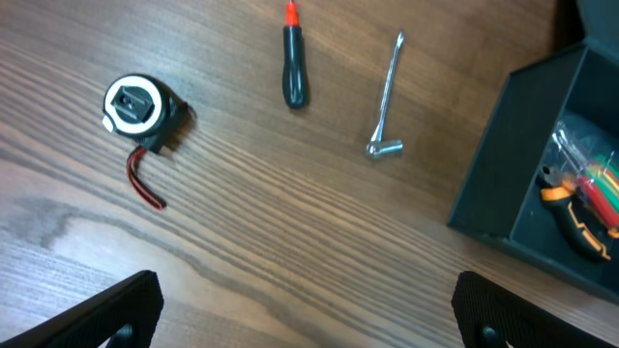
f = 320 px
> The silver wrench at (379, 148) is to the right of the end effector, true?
Yes.
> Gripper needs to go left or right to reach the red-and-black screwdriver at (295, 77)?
Left.
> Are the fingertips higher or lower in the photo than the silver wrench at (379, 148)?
Lower.
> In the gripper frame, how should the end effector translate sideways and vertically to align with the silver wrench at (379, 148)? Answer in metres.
Right by 0.067 m / down by 0.037 m.
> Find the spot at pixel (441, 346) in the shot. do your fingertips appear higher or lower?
Higher.
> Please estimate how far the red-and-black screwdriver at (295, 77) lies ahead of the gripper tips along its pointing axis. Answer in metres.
Around 0.221 m.
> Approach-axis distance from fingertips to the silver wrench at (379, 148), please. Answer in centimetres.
Around 20.9 cm.
